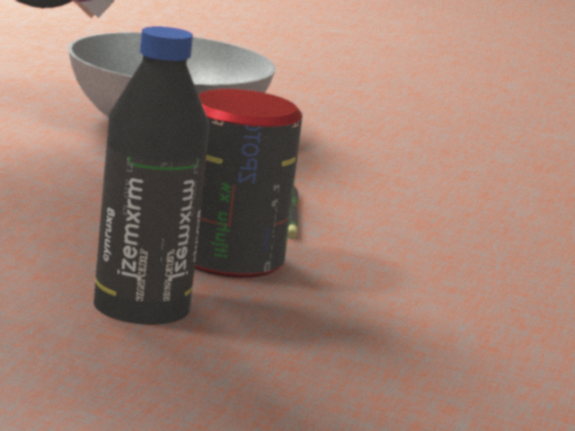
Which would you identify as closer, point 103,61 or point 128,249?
point 128,249

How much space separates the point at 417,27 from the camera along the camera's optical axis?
1.88m

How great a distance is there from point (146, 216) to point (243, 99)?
148mm

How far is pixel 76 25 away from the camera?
1.68m

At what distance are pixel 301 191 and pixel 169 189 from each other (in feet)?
1.04

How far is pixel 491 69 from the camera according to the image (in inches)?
67.35

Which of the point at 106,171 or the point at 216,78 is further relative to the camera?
the point at 216,78

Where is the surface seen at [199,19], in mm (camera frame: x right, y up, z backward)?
(-99, 220, -1780)

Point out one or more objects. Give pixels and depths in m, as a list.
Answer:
- bottle (153,187): 0.919 m
- can (247,182): 1.012 m

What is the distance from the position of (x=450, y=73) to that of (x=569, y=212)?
44.3 cm

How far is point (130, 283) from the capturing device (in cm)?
93.9

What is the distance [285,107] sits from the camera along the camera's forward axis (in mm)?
1033

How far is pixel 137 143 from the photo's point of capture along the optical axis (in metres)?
0.91

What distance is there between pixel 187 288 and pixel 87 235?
147 mm

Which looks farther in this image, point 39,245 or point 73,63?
point 73,63

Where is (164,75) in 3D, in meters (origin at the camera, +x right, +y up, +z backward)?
(-0.071, 0.080, -0.913)

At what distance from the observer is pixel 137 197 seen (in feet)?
3.02

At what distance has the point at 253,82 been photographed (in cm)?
129.1
